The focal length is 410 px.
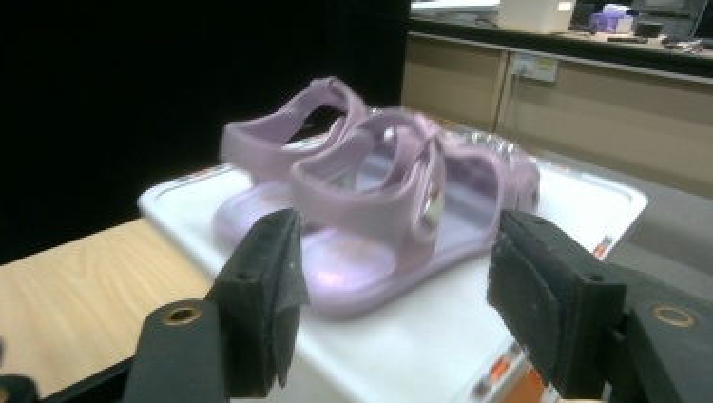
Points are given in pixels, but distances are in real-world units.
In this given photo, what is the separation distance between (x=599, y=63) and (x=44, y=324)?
139.3cm

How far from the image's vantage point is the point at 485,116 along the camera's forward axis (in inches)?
62.19

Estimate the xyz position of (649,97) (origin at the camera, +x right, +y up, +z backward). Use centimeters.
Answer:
(87.1, 30.8, -121.9)

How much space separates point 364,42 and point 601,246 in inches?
45.85

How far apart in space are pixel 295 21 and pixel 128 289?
0.815 metres

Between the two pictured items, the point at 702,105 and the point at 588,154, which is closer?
the point at 702,105

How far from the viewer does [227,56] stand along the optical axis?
92.7cm

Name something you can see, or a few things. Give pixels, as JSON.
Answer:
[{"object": "sandals", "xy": [377, 198]}]

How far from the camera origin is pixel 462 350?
0.160m

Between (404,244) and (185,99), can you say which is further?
(185,99)

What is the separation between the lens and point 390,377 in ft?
0.485

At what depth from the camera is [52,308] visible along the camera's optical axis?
40.5cm

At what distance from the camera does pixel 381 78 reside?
139.4cm

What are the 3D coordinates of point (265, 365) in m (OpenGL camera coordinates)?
(-0.016, -0.029, -0.071)

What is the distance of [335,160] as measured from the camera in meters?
0.212

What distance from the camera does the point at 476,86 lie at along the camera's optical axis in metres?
1.551

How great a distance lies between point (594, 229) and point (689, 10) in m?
3.647

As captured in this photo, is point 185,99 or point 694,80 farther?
point 694,80
